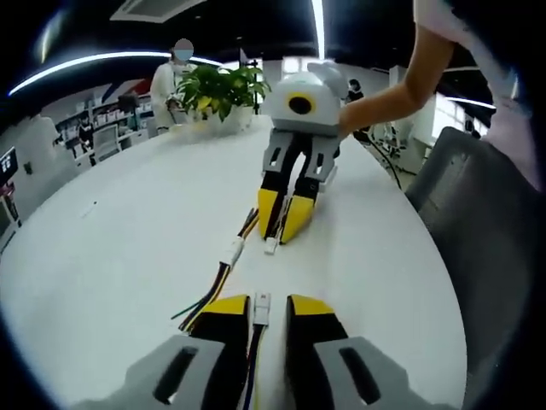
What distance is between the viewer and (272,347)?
0.094 metres

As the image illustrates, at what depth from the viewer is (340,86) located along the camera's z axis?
147 mm

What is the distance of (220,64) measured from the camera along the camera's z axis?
4.153m

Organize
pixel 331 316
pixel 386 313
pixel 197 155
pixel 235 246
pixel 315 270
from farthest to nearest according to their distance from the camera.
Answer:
pixel 197 155, pixel 235 246, pixel 315 270, pixel 386 313, pixel 331 316

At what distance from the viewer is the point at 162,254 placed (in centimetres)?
15.7

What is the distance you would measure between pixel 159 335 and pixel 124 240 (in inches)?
5.52

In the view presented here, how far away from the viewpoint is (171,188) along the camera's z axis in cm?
28.1

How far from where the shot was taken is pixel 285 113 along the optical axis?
170 millimetres

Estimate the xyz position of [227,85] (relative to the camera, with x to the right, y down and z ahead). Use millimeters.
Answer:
(-167, -471, 535)

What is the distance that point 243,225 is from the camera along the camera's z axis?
0.200 metres

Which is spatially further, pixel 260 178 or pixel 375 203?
pixel 260 178

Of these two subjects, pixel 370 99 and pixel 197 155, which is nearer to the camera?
pixel 370 99

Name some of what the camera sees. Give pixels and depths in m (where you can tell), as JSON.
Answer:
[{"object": "grey chair", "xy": [478, 222]}, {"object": "white connector", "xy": [232, 252], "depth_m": 0.163}, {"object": "potted plant", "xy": [217, 85], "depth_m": 0.524}, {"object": "white table", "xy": [119, 231], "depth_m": 0.180}]

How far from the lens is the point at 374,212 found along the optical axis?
0.225m

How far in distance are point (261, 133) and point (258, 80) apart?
0.765ft

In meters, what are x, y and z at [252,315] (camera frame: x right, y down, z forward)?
(-0.014, 0.074, 0.113)

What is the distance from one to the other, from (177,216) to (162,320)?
0.465 ft

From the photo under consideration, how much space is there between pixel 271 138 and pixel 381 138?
13.133 feet
